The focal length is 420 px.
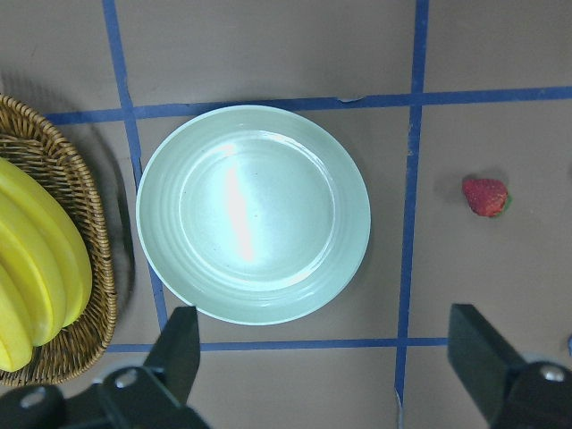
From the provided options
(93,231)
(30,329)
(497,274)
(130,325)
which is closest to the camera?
(30,329)

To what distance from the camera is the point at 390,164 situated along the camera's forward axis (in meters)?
0.356

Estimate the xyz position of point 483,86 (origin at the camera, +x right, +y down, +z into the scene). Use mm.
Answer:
(153, -102, 333)

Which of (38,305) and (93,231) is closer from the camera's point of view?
(38,305)

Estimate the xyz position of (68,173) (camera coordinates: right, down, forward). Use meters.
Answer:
(-0.190, -0.033, 0.352)

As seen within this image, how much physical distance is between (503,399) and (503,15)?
30.7cm

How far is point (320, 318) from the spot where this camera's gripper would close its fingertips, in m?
0.261

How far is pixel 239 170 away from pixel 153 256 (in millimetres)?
108

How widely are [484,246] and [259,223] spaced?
20.6 cm

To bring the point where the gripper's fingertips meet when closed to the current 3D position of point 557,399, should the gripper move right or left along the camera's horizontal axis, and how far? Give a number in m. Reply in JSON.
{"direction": "right", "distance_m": 0.046}

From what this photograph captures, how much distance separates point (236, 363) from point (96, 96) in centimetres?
28.6

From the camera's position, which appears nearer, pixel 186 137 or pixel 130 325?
pixel 186 137

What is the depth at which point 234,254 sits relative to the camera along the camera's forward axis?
380 mm

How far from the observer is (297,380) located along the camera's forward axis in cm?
43.9

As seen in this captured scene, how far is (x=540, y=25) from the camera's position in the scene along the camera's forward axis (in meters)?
0.317

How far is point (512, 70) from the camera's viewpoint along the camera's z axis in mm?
328

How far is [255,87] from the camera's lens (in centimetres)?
33.6

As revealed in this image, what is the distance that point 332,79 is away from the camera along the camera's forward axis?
33.3cm

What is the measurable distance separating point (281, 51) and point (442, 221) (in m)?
0.202

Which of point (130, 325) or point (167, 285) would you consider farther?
point (130, 325)

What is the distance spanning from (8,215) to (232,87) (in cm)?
19.3

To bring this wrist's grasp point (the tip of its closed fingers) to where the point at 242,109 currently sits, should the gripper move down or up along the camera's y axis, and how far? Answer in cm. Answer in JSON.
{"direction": "up", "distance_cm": 11.8}

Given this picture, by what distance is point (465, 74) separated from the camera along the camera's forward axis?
330 millimetres

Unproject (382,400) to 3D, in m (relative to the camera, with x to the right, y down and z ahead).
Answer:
(0.096, 0.200, 0.446)

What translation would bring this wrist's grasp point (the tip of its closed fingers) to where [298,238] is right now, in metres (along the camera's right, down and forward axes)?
(-0.006, -0.016, 0.215)

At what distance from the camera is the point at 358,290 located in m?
0.399

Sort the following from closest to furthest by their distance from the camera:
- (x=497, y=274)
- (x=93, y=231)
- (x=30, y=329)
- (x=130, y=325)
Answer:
1. (x=30, y=329)
2. (x=93, y=231)
3. (x=497, y=274)
4. (x=130, y=325)
